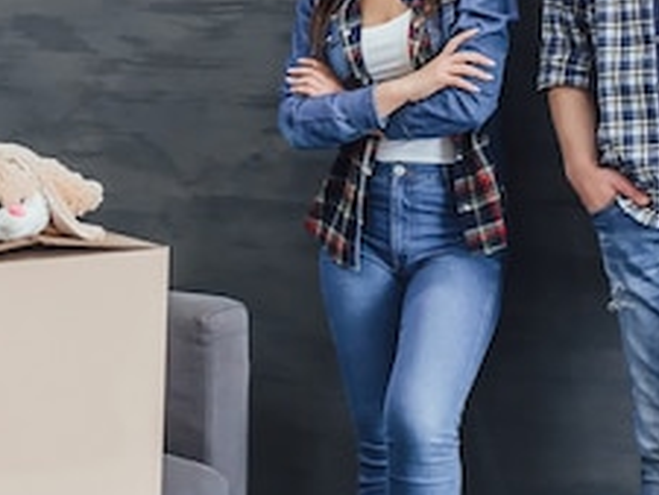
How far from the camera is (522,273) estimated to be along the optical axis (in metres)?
3.33

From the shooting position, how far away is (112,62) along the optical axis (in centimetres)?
362

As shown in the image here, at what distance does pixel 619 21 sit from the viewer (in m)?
2.85

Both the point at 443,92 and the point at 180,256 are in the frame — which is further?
the point at 180,256

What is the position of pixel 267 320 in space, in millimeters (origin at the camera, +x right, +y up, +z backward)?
(-124, -146, -3560)

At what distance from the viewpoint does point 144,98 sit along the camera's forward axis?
3.60 m

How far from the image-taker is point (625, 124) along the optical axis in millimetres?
2848

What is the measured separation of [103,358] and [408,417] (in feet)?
3.05

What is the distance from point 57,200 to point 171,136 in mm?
1351

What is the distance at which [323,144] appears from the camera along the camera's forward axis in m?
3.09

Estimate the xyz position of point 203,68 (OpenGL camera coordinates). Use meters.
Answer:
(-0.25, 0.36, -3.55)

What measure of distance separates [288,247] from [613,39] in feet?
3.01

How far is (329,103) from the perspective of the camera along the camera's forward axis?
3.06m

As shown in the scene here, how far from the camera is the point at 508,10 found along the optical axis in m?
3.09

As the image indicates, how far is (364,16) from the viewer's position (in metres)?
3.17

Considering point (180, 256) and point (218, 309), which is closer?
point (218, 309)

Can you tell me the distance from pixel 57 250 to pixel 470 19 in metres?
1.07

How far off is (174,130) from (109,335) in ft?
4.58

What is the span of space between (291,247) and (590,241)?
603 millimetres

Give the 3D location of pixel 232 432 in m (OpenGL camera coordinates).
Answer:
(-0.16, -0.30, -2.94)
